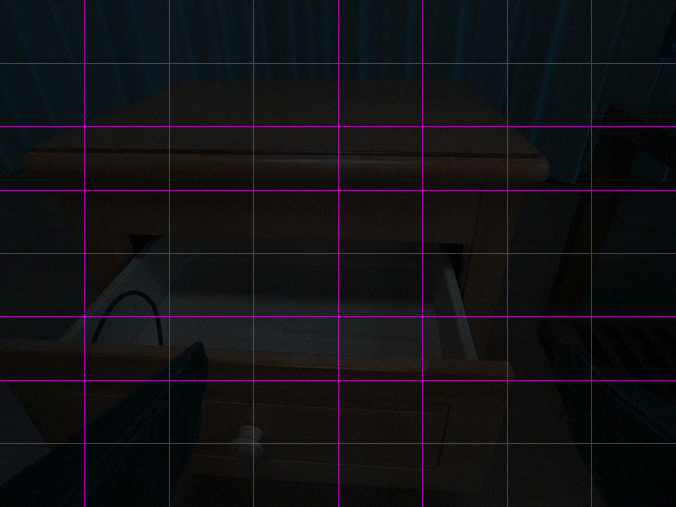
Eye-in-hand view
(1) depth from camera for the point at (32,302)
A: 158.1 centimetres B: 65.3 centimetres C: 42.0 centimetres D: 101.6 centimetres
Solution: D
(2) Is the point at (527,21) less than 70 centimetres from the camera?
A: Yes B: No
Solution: B
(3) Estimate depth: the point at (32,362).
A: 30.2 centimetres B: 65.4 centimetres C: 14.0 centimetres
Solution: A
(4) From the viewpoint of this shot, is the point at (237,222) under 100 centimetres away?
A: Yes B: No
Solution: A
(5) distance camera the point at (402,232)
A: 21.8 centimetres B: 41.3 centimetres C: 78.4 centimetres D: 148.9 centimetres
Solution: B
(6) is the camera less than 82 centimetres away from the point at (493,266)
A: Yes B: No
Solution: A
